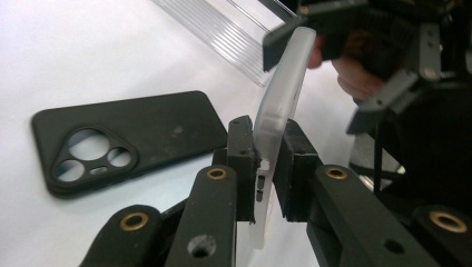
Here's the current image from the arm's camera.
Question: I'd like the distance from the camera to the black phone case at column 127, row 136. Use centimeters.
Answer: About 21.3 cm from the camera.

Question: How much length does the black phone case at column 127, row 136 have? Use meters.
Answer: I'd put the black phone case at column 127, row 136 at 0.160 m.

